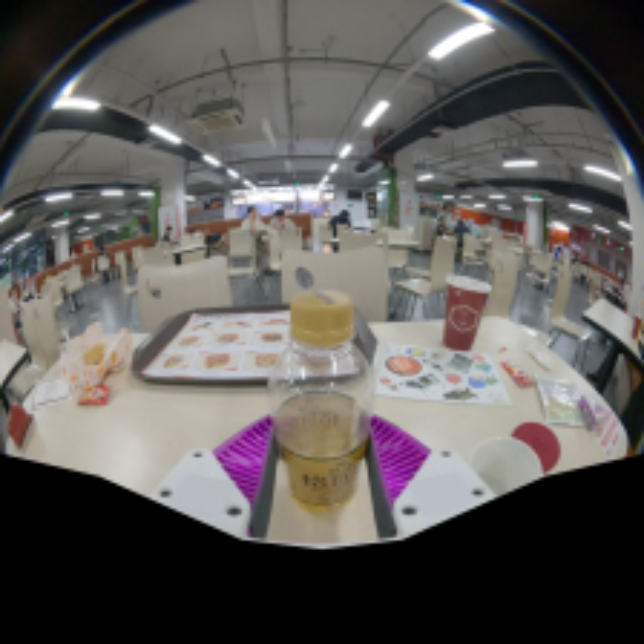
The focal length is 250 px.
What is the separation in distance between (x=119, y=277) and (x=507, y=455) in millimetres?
7519

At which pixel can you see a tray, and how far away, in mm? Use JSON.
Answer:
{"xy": [208, 352], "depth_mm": 407}

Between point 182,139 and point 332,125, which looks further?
point 332,125

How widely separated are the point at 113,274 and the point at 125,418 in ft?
23.293

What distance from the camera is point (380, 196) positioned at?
21.609 feet

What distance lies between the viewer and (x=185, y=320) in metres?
0.535

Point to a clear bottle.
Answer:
(320, 409)

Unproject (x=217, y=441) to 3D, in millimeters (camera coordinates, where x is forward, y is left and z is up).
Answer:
(238, 118, -134)

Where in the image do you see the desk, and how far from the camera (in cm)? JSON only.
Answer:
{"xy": [173, 432], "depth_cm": 23.8}

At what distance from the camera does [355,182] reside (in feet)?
23.184

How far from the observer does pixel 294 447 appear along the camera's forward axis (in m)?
0.105

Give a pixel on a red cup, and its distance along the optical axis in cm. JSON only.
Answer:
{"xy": [467, 317], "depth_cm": 38.3}

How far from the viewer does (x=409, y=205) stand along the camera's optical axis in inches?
234.01

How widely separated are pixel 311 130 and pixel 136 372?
647.4 cm

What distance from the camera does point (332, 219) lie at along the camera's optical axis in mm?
4856

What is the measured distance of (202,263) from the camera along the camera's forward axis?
0.704 metres

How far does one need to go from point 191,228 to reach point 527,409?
7.224 metres

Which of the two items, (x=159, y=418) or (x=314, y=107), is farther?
(x=314, y=107)

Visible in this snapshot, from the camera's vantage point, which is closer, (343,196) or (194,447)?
(194,447)

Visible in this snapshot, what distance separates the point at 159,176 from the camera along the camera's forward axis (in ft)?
16.092

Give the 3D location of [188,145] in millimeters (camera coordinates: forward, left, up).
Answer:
(3458, 2680, 3475)
